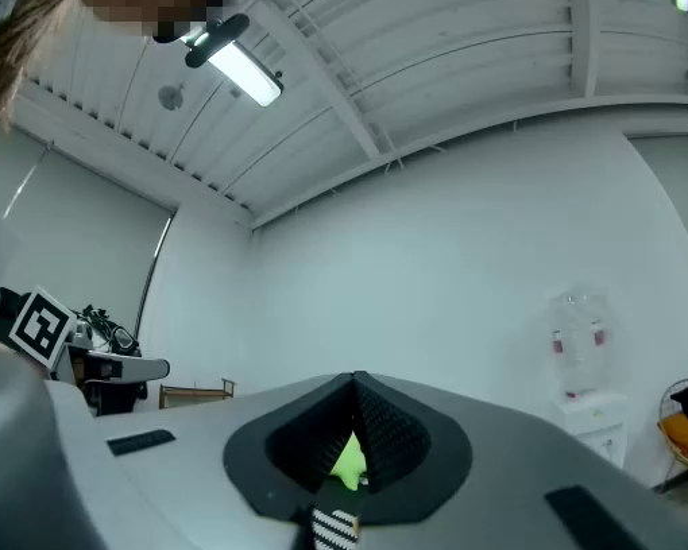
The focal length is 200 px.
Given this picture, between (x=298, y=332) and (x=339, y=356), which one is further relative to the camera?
(x=298, y=332)

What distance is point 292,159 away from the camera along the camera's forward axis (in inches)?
70.10

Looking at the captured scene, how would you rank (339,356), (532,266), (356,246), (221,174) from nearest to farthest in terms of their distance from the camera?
(532,266) < (339,356) < (356,246) < (221,174)

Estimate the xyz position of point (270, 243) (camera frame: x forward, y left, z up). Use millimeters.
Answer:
(2418, 903, 387)

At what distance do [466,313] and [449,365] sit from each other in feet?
1.03

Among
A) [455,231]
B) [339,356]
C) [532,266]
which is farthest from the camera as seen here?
[339,356]

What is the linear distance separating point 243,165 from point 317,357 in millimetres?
1959

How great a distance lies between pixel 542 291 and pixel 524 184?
2.430ft

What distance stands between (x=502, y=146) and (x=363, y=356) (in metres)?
1.89

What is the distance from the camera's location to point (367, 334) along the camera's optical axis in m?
1.35

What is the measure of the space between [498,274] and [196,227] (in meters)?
2.73

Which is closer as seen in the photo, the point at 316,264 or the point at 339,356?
the point at 339,356

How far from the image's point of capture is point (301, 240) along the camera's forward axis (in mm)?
2080

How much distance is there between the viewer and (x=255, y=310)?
2.17m

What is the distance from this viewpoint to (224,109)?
125.1 centimetres

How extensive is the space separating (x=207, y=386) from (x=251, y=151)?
2387 millimetres

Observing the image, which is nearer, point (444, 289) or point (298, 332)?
point (444, 289)

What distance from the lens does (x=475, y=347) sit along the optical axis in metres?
0.96

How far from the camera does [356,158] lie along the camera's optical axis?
1.70 metres

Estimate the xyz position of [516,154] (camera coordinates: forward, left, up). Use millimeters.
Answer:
(1079, -1254, 891)

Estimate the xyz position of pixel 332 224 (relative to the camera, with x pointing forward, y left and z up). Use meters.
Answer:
(1.892, 0.110, 0.478)

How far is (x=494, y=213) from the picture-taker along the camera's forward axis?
3.582 ft

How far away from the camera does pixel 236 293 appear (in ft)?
7.42
